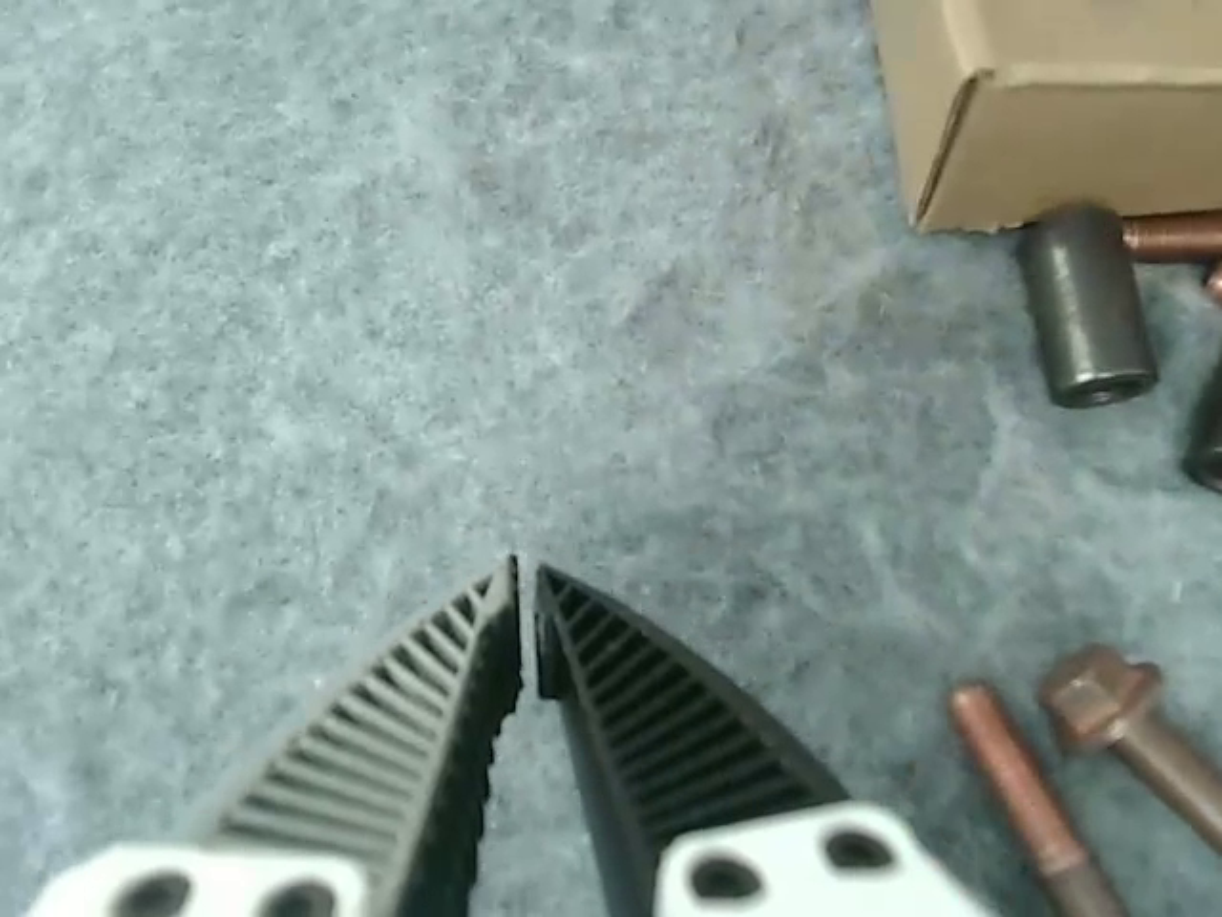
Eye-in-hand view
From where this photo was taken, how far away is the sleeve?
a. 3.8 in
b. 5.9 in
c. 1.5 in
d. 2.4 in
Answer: b. 5.9 in
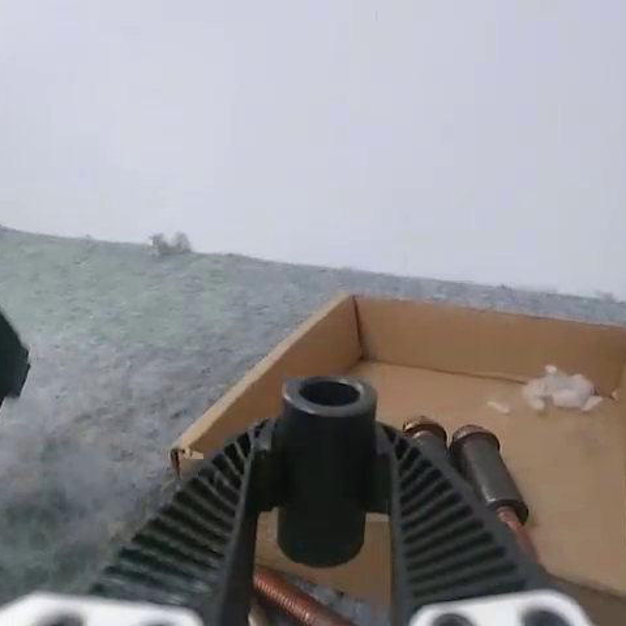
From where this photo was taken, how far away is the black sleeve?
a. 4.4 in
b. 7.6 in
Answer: a. 4.4 in
